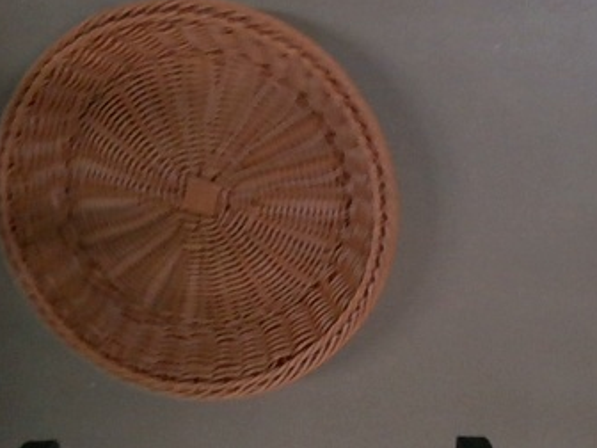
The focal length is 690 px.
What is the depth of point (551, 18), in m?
0.50
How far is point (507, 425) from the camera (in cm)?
56.2
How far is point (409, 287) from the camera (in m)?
0.54
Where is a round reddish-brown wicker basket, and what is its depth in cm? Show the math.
Pixel: (194, 191)
Endpoints: (24, 82), (368, 312)
Apparent span = sqrt((368 - 24)**2 + (312 - 82)**2) = 414 px
True span ~ 28.8 cm
Distance from the camera = focal length * true span / apparent span = 690 * 28.8 / 414 = 48.0 cm
